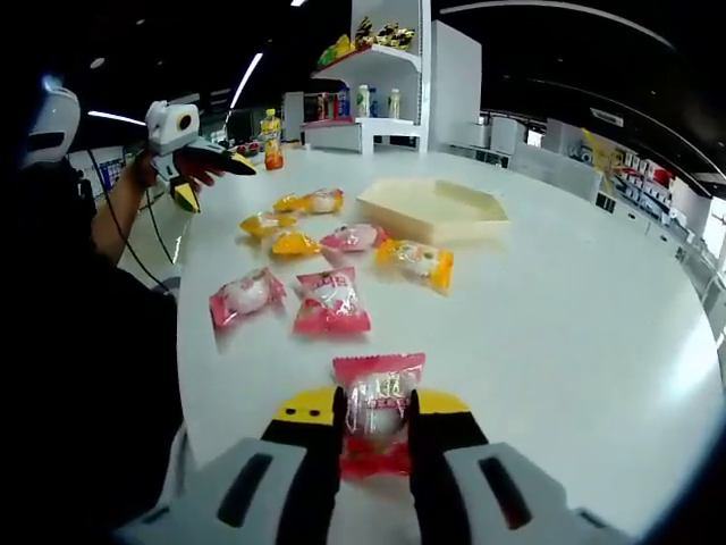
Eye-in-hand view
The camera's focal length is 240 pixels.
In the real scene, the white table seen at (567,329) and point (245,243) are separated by 0.355 m, point to point.
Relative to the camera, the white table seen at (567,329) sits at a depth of 0.150 m.
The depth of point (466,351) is 0.143 m.
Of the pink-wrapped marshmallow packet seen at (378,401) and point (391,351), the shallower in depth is the pink-wrapped marshmallow packet seen at (378,401).
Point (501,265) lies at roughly 0.231 m from the camera.
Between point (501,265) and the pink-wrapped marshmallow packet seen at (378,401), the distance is 0.205 m.
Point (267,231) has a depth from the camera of 0.244 m.
